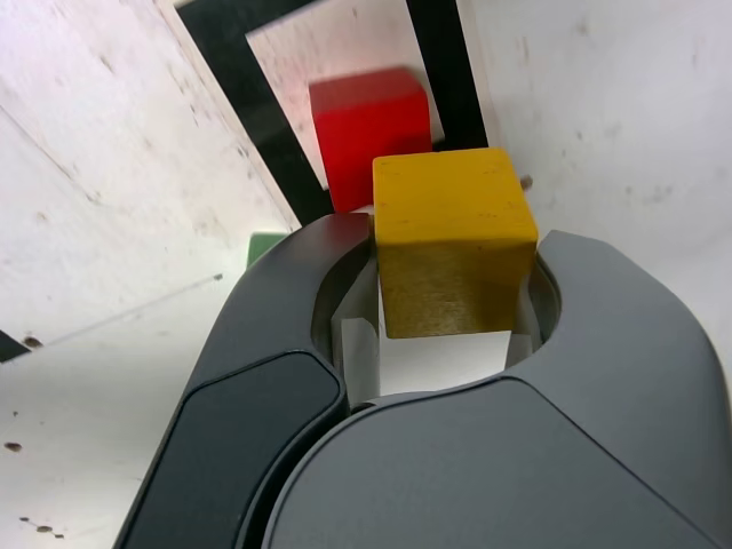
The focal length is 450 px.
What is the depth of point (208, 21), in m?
0.16
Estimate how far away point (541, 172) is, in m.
0.22
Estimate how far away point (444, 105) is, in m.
0.19
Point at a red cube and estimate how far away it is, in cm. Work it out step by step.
Location: (370, 114)
Edge pixels: (320, 149), (429, 127)
Size in pixels = sqrt((429 - 320)**2 + (149 - 127)**2) = 111 px
Real size ~ 3.9 cm
Distance = focal length * real size / size in pixels = 450 * 3.9 / 111 = 15.8 cm
